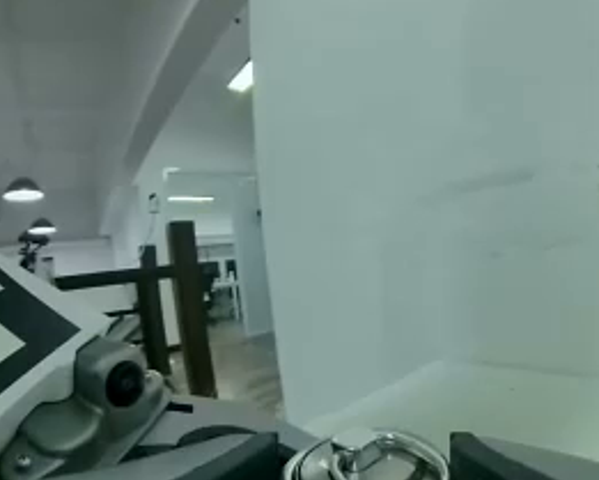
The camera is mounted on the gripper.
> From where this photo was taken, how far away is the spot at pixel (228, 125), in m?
approx. 4.551 m
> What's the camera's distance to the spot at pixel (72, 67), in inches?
approx. 124.2 in
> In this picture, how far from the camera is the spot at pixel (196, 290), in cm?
approx. 209.3 cm
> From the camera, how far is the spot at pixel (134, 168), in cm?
approx. 381.1 cm
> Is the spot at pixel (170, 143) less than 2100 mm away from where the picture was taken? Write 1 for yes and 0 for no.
0
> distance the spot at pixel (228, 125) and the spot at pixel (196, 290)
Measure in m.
approx. 3.072 m
